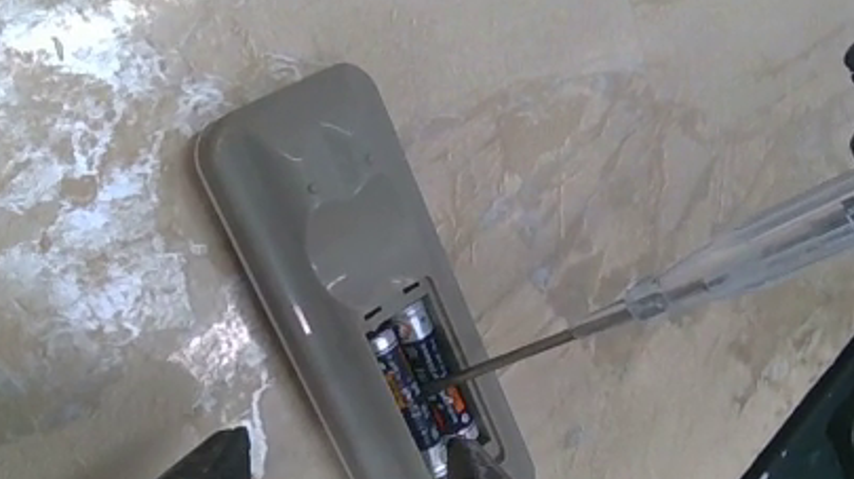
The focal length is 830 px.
**Question:** When a scanner sweeps this picture from top to bottom, does it reach the thin screwdriver at (848, 212) later than the battery at (412, 323)?
**Answer:** no

**Question:** Which way does the battery at (412, 323) slide in the picture if it's pulled toward the thin screwdriver at (848, 212), right or left?
**Answer:** right

**Question:** To reach the thin screwdriver at (848, 212) starting at the battery at (412, 323), which would be the wrong way to move in the image, left or right?
**Answer:** left

**Question:** To touch the battery at (412, 323), would the camera have to travel farther than the thin screwdriver at (848, 212) is from it?
**Answer:** yes

